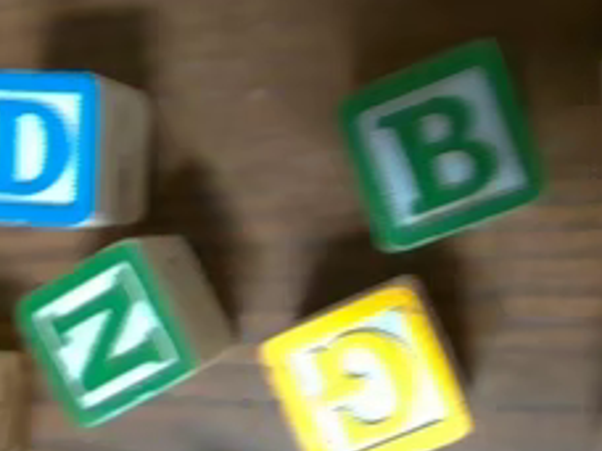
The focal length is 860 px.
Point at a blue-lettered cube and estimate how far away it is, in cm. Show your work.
Position in the image: (51, 125)
Endpoints: (52, 72), (52, 228)
Span in the image = 228 − 72 = 156 px
Physical span ≈ 3.1 cm
Distance = focal length × physical span / span in the image = 860 × 3.1 / 156 = 17.1 cm
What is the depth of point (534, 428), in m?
0.179
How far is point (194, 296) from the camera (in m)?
0.180
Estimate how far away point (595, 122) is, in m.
0.172
